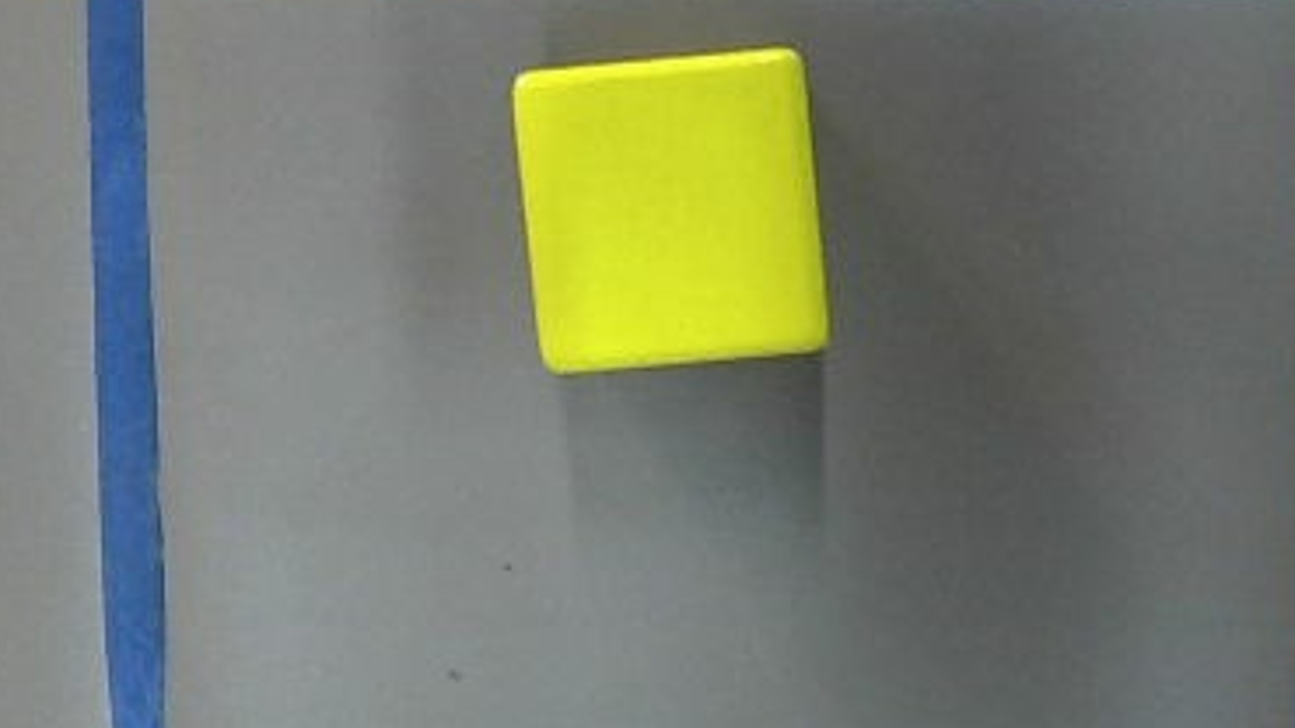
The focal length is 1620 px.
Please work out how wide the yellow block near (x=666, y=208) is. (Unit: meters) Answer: 0.05 m
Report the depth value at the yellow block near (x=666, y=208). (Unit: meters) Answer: 0.27 m
